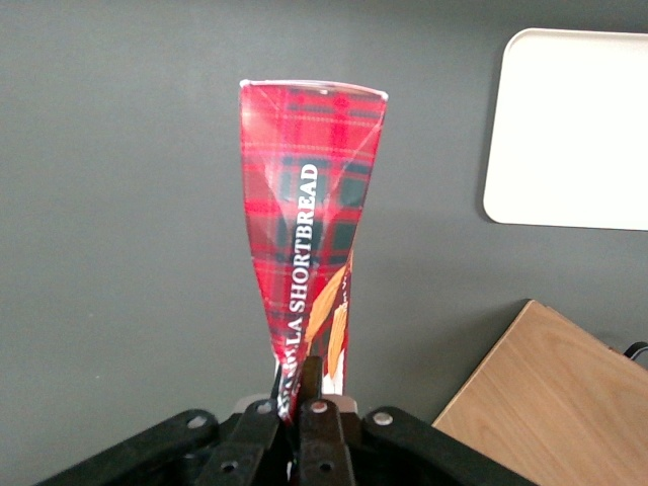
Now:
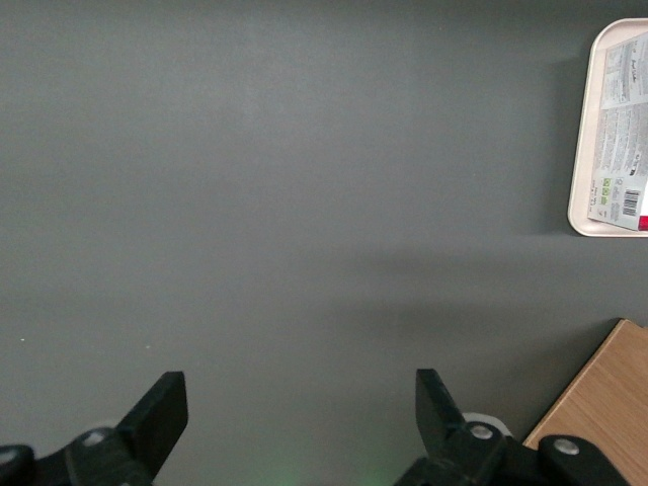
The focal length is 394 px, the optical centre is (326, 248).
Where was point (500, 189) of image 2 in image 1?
[424, 176]
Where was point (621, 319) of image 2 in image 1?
[529, 300]
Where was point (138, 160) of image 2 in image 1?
[83, 133]
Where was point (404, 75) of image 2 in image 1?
[337, 66]
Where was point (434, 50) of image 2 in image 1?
[365, 44]
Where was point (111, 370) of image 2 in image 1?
[53, 337]
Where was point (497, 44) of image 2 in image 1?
[422, 42]
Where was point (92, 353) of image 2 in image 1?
[34, 321]
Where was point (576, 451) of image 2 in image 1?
on the gripper
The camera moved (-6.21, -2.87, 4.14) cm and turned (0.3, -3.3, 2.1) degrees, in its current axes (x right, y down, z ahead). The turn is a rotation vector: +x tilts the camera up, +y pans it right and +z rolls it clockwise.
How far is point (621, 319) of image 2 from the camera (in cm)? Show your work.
Match in image 1: (529, 300)
Lens distortion: small
Without the rotation = (529, 300) rotated by (-0.3, 3.3, -2.1) degrees = (561, 296)
Parallax in x = 561 - 621 = -60 px
Pixels from centre = 561 - 326 = 235 px
Depth = (focal length · move right - pixels from centre · move ahead) / parallax = (394 · (-6.21) - 235 · 4.14) / (-60) = (-2446.74 - 972.9) / (-60) = -3419.64 / (-60) = 57.0 cm
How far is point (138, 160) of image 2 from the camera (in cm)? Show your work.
Match in image 1: (83, 133)
Lens distortion: small
Without the rotation = (83, 133) rotated by (-0.3, 3.3, -2.1) degrees = (110, 147)
Parallax in x = 110 - 138 = -28 px
Pixels from centre = 110 - 326 = -216 px
Depth = (focal length · move right - pixels from centre · move ahead) / parallax = (394 · (-6.21) - (-216) · 4.14) / (-28) = (-2446.74 - (-894.24)) / (-28) = -1552.5 / (-28) = 55.4 cm
